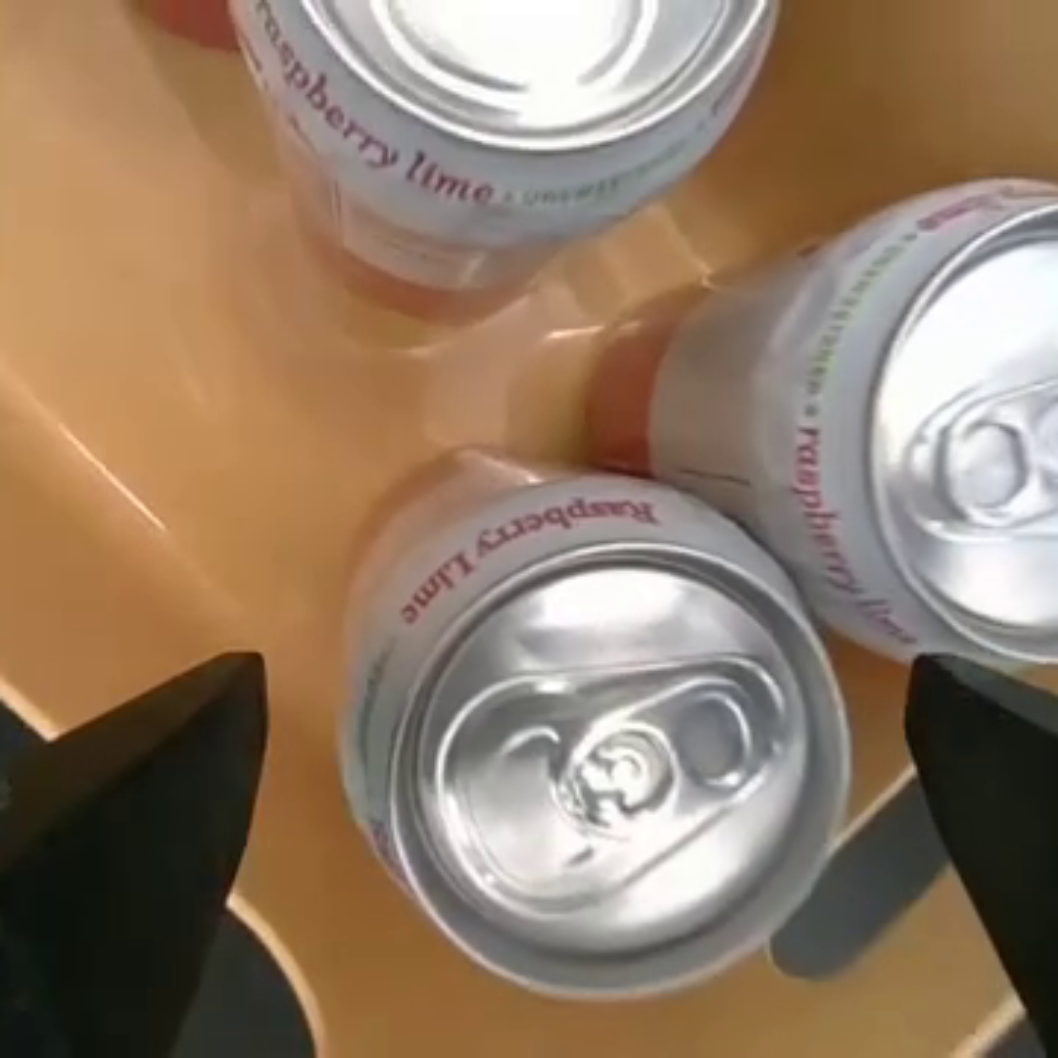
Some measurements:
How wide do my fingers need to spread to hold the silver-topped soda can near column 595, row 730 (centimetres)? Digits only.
5.5
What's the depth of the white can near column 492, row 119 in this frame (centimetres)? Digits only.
9.6
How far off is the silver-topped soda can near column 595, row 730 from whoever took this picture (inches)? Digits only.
3.8
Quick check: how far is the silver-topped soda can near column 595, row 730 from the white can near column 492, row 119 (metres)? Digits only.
0.062
